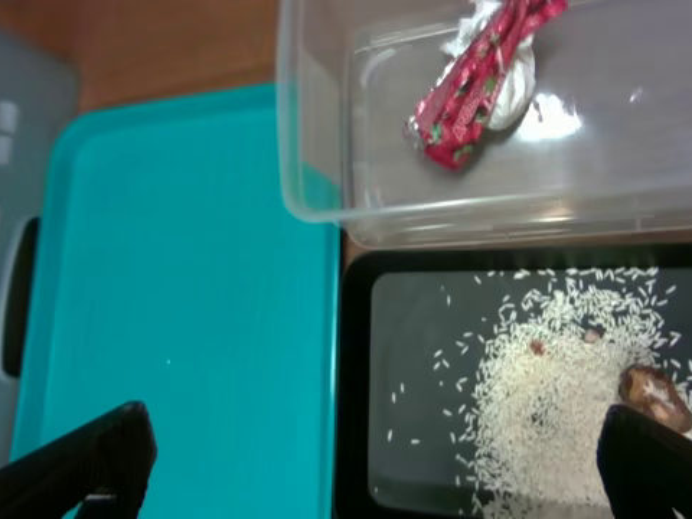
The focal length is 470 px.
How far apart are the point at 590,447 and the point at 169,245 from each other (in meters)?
0.36

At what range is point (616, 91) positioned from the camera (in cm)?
31.6

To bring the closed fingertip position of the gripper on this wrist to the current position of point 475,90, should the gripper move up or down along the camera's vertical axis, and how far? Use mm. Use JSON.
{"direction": "up", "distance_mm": 143}

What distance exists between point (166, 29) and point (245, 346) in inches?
12.90

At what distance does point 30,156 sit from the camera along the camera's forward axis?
457 mm

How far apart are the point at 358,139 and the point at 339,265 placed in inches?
4.14

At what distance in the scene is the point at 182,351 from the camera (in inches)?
15.81

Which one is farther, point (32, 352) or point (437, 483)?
point (32, 352)

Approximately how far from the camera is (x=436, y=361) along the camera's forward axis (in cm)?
33.0

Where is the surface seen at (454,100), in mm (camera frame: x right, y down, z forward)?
(70, -102, 297)

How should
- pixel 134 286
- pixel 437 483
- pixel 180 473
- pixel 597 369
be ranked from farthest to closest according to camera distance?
1. pixel 134 286
2. pixel 180 473
3. pixel 437 483
4. pixel 597 369

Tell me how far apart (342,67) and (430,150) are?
0.12 meters

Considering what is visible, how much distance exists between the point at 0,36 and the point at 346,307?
402 mm

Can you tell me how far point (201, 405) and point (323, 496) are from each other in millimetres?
125

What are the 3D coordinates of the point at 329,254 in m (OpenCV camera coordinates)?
(-0.012, -0.004, 0.370)

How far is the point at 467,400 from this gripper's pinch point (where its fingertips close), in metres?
0.24

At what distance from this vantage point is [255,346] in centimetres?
37.9

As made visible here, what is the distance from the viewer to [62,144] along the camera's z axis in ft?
1.55

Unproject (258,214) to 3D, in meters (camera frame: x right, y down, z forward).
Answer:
(-0.072, -0.038, 0.398)

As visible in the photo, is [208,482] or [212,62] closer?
[208,482]

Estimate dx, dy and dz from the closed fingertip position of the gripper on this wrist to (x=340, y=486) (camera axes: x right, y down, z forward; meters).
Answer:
(-0.008, 0.114, 0.212)

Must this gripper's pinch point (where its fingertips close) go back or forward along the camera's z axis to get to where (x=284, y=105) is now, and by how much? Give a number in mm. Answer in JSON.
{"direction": "forward", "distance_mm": 189}

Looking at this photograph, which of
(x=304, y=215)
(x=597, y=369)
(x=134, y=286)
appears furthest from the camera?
(x=134, y=286)

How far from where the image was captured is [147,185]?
1.452 ft

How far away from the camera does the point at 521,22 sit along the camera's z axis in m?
0.28

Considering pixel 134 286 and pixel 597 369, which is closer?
pixel 597 369

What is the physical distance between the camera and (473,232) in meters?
0.33
